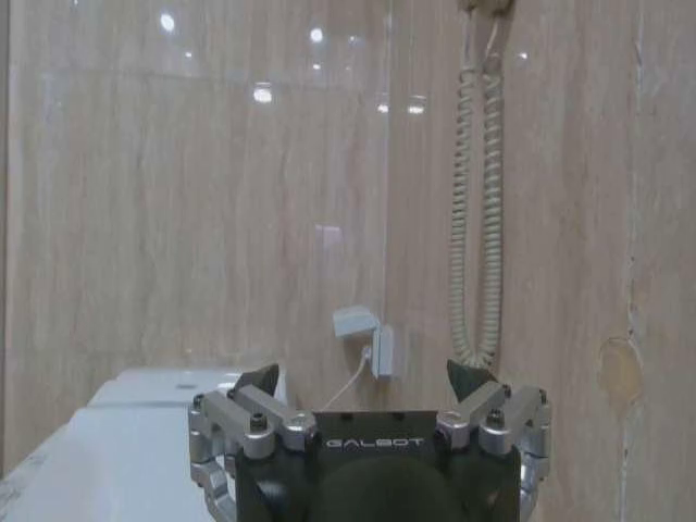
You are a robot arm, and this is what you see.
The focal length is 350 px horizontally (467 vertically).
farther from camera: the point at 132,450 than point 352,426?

yes

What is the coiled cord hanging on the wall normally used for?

A coiled cord like this normally connects a telephone handset to its base while letting it stretch.

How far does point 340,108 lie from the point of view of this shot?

about 1.000 m

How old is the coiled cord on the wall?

The photo can't show how old the cord is, so I can't tell.

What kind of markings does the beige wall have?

Faint vertical streaks

